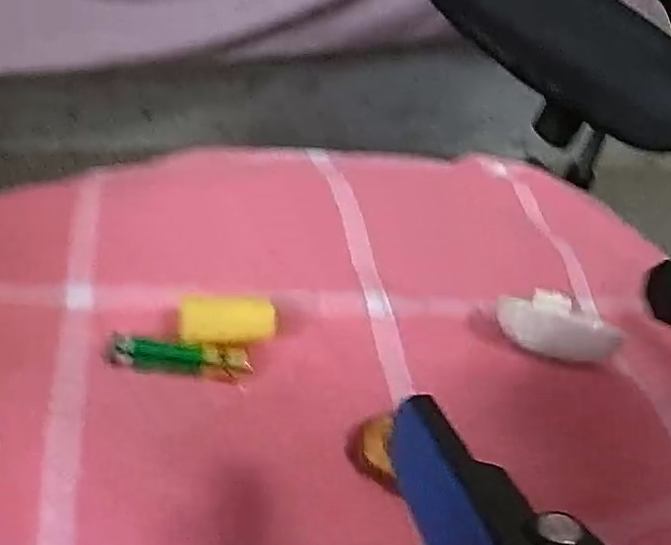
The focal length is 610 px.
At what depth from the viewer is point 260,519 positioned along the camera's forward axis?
139 millimetres

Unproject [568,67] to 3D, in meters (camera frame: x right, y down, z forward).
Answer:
(0.234, -0.189, 0.531)

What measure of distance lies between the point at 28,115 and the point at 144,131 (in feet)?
0.719

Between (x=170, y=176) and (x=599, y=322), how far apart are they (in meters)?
0.180

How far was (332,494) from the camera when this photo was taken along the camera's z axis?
0.151 m

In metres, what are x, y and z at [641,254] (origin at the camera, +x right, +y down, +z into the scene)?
(0.161, -0.007, 0.285)

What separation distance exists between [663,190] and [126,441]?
1702mm

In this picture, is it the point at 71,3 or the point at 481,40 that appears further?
the point at 71,3

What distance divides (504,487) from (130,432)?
100 millimetres

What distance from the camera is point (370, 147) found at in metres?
1.222

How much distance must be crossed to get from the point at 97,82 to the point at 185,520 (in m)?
0.987

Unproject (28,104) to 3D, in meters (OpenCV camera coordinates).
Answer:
(-0.533, -0.300, 0.936)

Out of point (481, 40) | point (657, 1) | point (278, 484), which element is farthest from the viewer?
point (657, 1)

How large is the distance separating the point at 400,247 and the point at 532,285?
59mm

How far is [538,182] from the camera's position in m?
0.304

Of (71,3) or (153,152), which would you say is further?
(153,152)

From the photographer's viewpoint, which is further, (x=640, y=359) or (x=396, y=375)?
(x=640, y=359)

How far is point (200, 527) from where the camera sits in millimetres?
133

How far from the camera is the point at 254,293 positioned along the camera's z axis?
20.2cm

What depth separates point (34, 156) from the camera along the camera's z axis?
3.296ft

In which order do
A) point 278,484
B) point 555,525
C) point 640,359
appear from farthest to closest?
point 640,359
point 278,484
point 555,525

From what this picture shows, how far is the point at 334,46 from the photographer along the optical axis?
963mm

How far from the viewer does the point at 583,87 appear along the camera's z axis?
52.2cm
